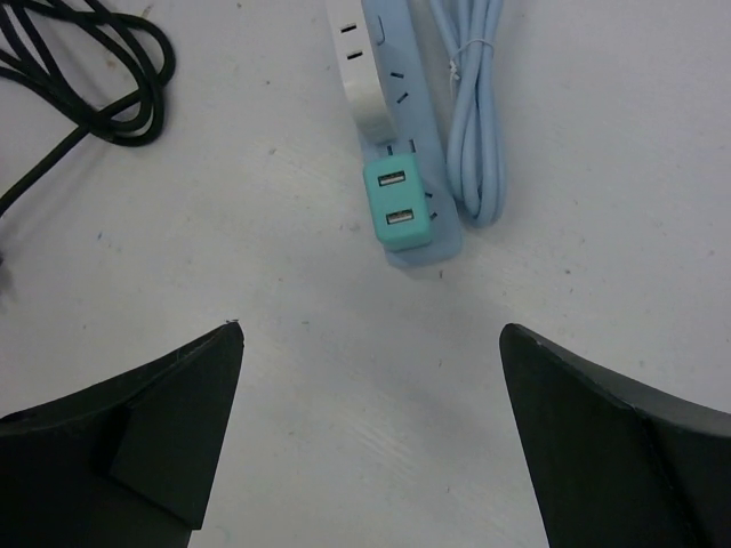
Is the teal USB plug near (400, 210) less wide than 5 cm? (yes/no) Yes
For reaching the teal USB plug near (400, 210), does the white adapter near (359, 67) go up or down in the picture? Down
